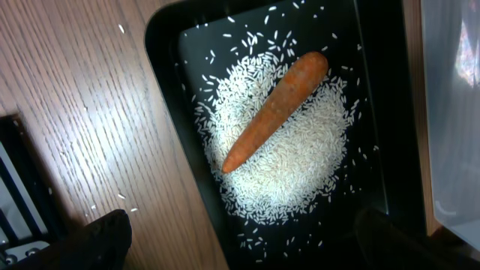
Side of the gripper the black tray seen at 365,22 is on (as seen in the image): right
Horizontal direction the carrot must be moved in the image to align with the gripper: left.
The way the black tray seen at 365,22 must go, vertically in the frame, to land at the carrot is down.
